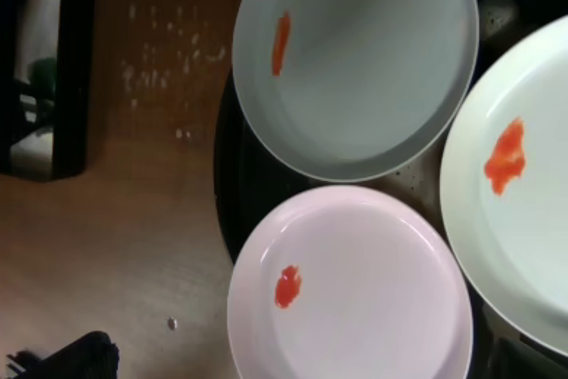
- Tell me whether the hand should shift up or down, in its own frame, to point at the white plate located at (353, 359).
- Go down.
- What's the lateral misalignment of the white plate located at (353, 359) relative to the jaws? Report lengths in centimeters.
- Estimate: 3.9 centimeters to the right.
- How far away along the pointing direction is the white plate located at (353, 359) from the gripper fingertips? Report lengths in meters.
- Approx. 0.195 meters.
